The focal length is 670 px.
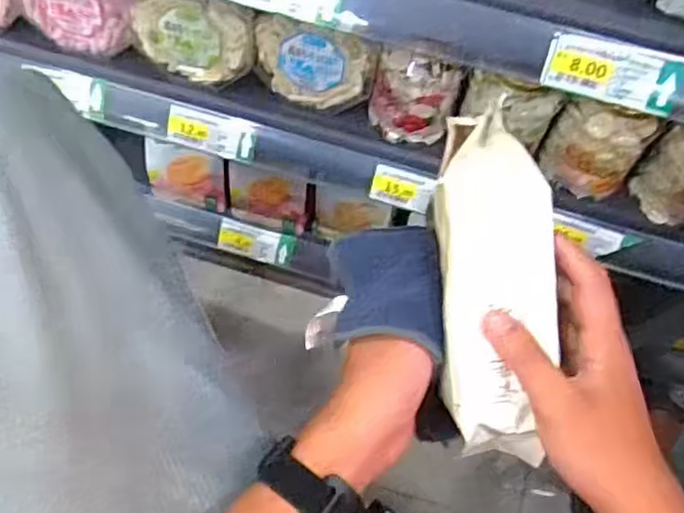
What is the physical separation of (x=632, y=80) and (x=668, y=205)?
190 mm

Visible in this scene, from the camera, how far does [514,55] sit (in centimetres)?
60.1

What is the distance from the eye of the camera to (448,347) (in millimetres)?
388

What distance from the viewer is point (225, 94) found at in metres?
0.716

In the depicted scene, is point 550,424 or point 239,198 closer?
point 550,424

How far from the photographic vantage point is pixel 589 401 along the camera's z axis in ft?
1.186

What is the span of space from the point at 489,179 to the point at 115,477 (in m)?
0.263

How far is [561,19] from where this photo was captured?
56.8 cm

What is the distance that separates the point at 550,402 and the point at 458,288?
7.7cm

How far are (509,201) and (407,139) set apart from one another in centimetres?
31.0

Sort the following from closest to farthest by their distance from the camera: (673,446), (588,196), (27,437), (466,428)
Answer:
(27,437), (466,428), (588,196), (673,446)

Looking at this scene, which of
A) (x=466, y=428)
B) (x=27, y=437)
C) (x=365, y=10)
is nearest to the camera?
(x=27, y=437)

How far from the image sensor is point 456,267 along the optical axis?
383 mm

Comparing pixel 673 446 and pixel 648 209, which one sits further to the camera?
pixel 673 446

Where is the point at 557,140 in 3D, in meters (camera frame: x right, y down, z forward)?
(0.205, -0.111, 0.648)

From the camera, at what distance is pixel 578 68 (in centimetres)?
51.2

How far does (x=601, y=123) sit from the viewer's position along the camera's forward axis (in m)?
0.603

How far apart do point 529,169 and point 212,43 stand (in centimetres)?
38.1

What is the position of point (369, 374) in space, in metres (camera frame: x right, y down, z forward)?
(0.016, 0.068, 0.389)

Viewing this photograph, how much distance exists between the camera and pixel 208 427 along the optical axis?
0.391 meters

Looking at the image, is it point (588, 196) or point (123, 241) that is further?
point (588, 196)

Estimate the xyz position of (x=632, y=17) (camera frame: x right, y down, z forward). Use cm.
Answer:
(23.2, -19.1, 54.4)

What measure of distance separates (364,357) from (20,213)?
0.667 ft
